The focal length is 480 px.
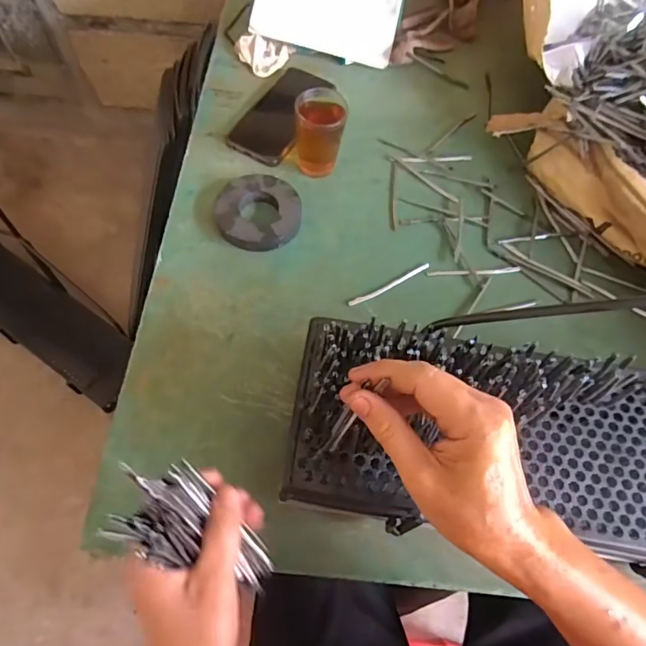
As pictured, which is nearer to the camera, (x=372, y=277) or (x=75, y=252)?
(x=372, y=277)

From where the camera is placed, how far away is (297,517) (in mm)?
409

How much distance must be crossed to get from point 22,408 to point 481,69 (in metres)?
1.064

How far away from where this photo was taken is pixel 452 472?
0.246 meters

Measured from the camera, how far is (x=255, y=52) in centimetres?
68.2

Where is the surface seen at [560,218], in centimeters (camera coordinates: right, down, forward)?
(28.3, -12.4, 59.1)

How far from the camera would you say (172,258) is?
0.524 meters

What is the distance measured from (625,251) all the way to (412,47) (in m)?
0.404

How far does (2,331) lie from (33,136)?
69.7 centimetres

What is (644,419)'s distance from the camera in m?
0.392

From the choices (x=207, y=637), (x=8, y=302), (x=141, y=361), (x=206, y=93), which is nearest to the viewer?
(x=207, y=637)

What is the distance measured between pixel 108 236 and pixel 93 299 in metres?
0.246

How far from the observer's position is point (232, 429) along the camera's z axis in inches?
17.21

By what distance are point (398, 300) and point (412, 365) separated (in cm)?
26.3

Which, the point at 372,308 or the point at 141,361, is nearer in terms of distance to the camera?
the point at 141,361

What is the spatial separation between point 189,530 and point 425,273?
1.221ft

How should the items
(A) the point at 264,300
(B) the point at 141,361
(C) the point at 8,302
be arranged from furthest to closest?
(C) the point at 8,302 → (A) the point at 264,300 → (B) the point at 141,361

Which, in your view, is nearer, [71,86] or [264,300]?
[264,300]

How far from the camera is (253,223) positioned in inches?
21.08

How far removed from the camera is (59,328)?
1.091 metres

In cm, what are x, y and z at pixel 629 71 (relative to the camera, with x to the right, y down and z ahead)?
(35.1, -28.9, 58.1)

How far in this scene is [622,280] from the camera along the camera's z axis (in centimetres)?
56.1

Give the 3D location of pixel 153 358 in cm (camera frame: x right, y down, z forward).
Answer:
(-16.7, 3.5, 46.4)
